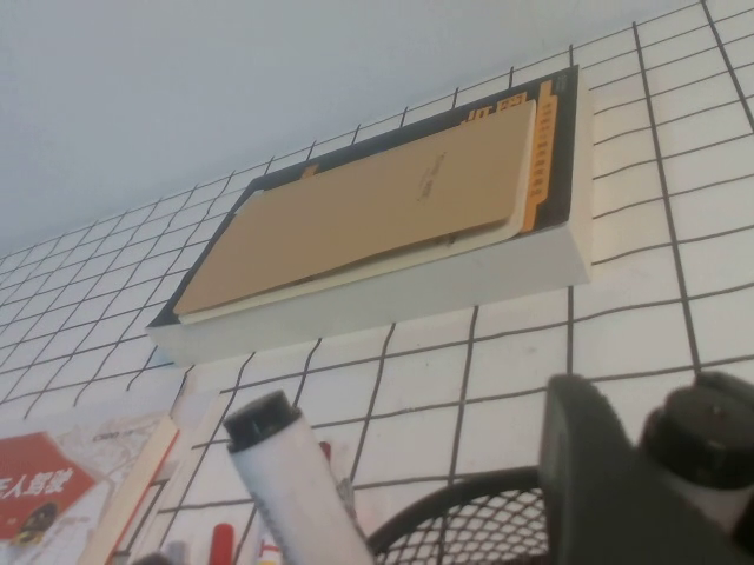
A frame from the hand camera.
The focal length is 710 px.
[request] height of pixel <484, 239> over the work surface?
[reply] 4 centimetres.
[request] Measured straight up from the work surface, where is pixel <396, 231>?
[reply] 5 centimetres.
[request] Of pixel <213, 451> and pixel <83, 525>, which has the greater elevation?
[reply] Pixel <83, 525>.
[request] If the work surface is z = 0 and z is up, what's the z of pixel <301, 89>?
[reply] 5 centimetres.
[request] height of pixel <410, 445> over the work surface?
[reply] 0 centimetres.
